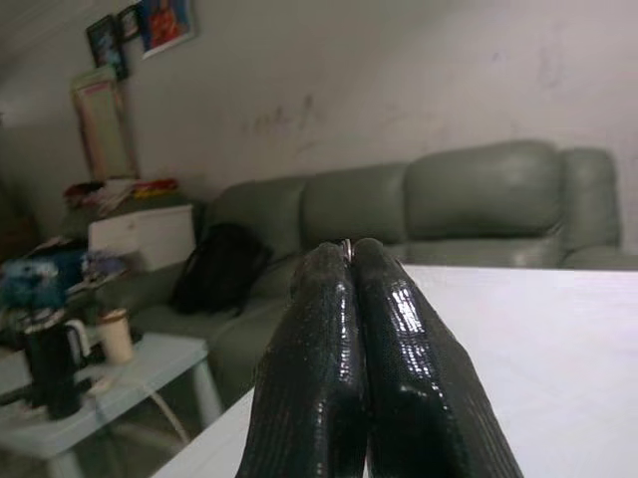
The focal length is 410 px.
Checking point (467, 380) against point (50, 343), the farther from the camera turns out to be point (50, 343).
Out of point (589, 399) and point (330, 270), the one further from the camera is point (589, 399).
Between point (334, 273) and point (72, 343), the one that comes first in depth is point (334, 273).
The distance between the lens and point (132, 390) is 1.033 m.
